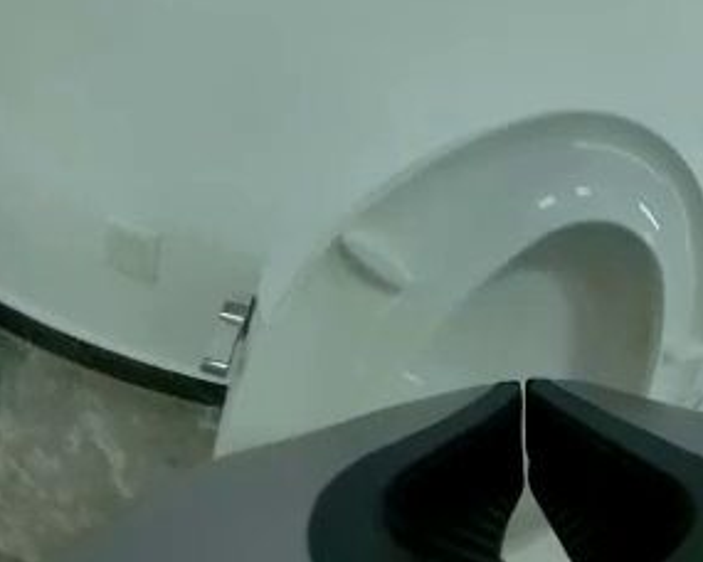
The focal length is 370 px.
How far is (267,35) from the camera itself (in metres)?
0.404

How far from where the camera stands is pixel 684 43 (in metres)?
0.318

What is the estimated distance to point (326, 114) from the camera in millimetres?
457

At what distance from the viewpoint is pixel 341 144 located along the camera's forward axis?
0.480m

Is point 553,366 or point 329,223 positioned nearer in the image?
point 553,366

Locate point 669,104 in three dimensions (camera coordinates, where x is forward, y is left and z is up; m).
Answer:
(0.384, -0.467, 0.265)

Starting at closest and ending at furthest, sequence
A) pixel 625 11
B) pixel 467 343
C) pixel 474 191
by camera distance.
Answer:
pixel 474 191
pixel 467 343
pixel 625 11

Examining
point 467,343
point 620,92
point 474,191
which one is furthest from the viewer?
point 620,92

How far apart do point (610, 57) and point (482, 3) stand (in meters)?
0.201

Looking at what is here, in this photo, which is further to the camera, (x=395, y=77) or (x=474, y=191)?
(x=395, y=77)

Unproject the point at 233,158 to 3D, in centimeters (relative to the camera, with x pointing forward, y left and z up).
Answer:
(50.4, 16.1, 15.3)

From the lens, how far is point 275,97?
44.9 centimetres

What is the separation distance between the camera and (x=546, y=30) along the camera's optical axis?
0.354 meters

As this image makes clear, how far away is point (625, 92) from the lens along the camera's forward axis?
0.386 m

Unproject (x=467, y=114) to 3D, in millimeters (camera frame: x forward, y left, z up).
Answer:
(439, -139, 215)

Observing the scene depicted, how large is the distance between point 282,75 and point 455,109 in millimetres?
219

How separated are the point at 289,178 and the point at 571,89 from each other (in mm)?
404

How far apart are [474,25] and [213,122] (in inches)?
13.70

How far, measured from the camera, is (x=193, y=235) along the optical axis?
0.582m

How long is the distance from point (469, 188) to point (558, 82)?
35.0 cm

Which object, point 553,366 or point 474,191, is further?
point 553,366

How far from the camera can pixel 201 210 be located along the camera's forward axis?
556 millimetres

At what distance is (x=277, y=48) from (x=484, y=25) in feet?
0.820
